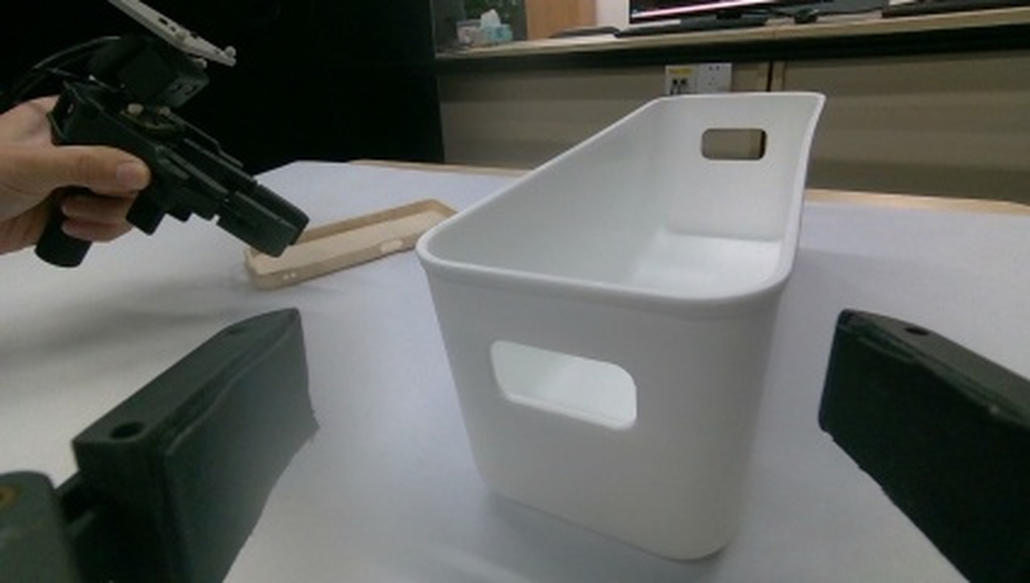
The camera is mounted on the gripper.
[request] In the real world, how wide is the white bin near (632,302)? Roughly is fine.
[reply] 90 mm
